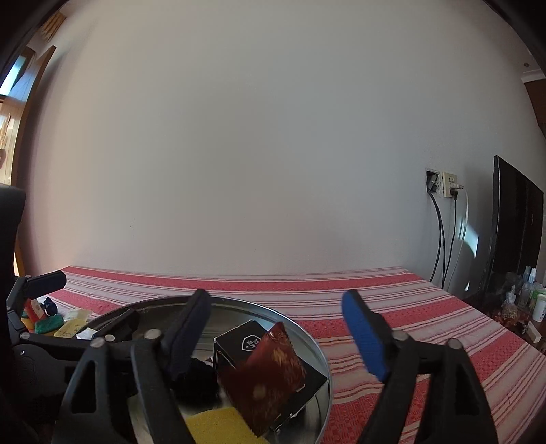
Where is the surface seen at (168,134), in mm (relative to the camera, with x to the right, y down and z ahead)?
(-276, -261, 448)

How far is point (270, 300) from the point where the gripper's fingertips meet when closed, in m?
0.285

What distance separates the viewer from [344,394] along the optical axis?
0.514ft

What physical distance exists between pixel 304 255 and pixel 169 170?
411mm

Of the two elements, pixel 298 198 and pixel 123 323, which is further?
pixel 298 198

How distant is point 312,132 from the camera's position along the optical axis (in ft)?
1.544

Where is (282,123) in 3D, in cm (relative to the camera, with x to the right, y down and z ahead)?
(1.8, -27.2, 46.2)

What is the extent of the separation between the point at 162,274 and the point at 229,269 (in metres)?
0.200

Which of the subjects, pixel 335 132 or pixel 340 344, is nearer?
pixel 340 344

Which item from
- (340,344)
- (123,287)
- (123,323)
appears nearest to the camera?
(123,323)

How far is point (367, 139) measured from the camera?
47.9 cm

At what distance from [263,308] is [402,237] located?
0.497 meters

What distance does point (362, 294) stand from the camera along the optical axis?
39.7cm

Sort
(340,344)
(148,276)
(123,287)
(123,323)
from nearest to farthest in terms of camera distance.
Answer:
(123,323) → (340,344) → (123,287) → (148,276)

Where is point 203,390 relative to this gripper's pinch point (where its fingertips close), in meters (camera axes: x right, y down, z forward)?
(-0.069, 0.112, 0.020)

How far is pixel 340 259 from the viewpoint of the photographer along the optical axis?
0.537 m

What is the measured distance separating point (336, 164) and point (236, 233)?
11.90 inches

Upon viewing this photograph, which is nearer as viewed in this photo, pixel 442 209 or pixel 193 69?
pixel 193 69

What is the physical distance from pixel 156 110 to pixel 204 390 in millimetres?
617

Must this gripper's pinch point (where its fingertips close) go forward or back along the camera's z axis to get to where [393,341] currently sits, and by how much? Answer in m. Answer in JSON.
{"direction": "back", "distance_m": 0.066}

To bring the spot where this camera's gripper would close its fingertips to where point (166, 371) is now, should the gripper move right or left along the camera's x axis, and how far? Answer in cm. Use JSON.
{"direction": "left", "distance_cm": 3.7}

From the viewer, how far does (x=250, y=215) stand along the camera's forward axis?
502mm

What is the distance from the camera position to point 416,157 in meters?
0.494

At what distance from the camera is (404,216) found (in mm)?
525

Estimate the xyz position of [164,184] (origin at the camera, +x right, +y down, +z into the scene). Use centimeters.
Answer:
(-28.5, -12.8, 47.4)

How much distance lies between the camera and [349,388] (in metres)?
0.164

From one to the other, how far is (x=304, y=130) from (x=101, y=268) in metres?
0.741
